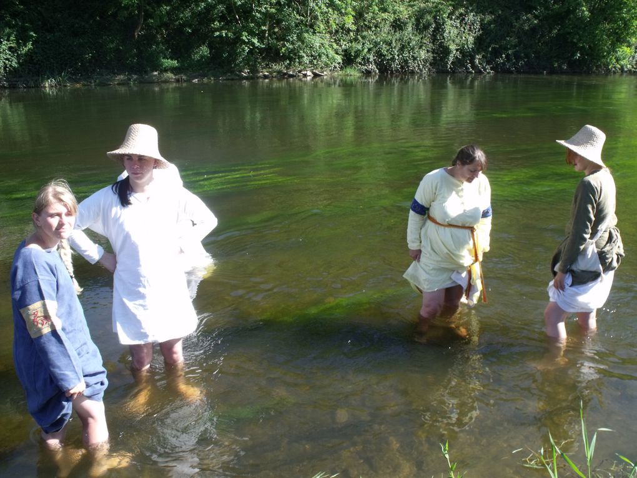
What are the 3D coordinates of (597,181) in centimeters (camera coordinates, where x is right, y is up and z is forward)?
(178, 37, 381)

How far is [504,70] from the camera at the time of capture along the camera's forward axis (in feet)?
125

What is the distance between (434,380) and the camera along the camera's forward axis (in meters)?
4.45

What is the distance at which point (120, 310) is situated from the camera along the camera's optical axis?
12.8ft

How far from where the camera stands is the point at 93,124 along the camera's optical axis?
16.9 metres

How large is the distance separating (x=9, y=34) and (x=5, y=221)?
2521 centimetres

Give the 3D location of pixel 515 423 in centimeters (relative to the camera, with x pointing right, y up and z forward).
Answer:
(129, -121, 392)

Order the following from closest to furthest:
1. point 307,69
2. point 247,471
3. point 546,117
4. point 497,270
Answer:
point 247,471 < point 497,270 < point 546,117 < point 307,69

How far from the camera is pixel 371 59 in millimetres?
36375

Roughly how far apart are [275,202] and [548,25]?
36399 millimetres

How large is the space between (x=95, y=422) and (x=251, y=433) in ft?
3.24

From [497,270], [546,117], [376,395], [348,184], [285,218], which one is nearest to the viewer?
[376,395]

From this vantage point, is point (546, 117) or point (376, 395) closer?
point (376, 395)

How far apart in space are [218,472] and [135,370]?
123cm

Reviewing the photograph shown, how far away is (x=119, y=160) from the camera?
4062mm

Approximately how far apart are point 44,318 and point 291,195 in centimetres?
666

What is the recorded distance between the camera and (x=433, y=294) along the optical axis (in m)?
4.89

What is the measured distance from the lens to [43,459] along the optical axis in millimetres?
3684

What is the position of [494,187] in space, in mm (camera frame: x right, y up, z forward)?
(2862, 831, 9672)

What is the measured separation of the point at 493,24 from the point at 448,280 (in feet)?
126

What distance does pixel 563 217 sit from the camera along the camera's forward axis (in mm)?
8094

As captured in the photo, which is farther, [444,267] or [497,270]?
[497,270]

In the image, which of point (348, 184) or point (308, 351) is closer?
point (308, 351)
